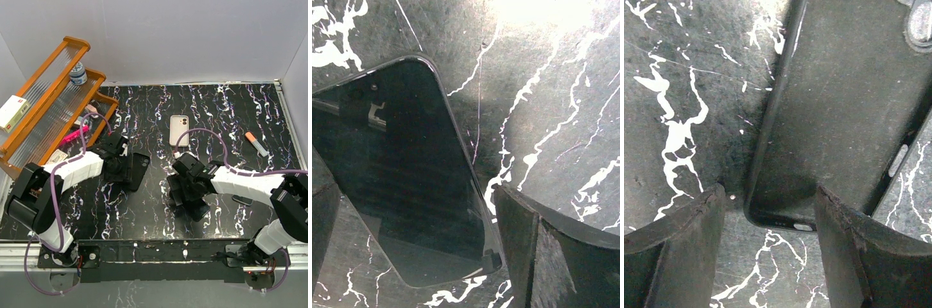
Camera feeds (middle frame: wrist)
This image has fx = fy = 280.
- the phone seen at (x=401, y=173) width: 72 mm
